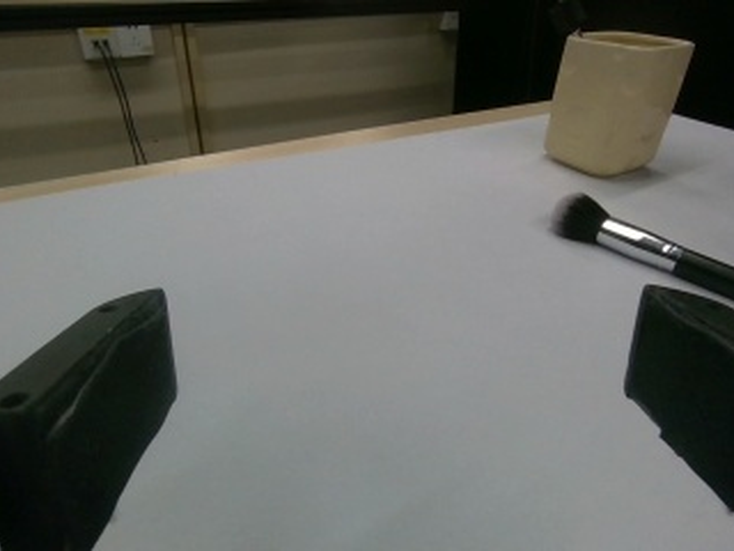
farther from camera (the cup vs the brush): The cup.
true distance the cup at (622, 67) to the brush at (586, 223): 15.0 centimeters.
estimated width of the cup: 9.7 centimeters.
